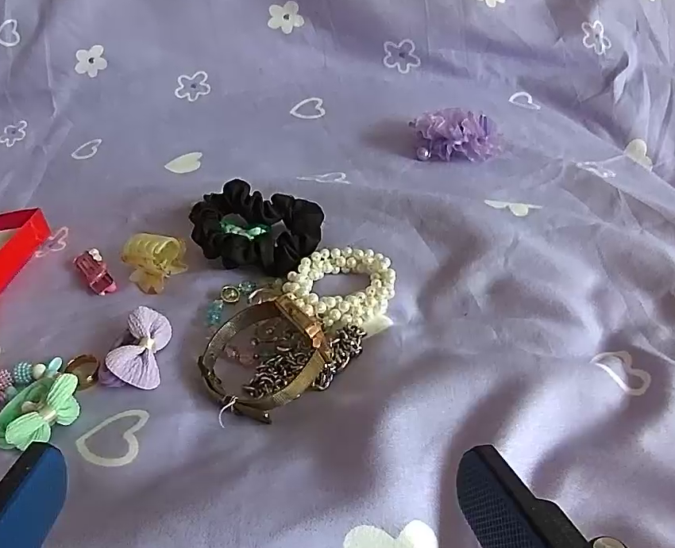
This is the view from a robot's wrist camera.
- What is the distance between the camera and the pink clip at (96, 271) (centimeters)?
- 31.0 centimeters.
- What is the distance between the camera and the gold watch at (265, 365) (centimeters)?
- 23.7 centimeters.
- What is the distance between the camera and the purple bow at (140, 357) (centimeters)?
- 23.0 centimeters.
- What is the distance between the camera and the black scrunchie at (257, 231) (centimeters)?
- 30.5 centimeters.
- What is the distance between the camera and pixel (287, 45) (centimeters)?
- 53.4 centimeters.
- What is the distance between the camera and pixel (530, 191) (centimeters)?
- 36.1 centimeters.
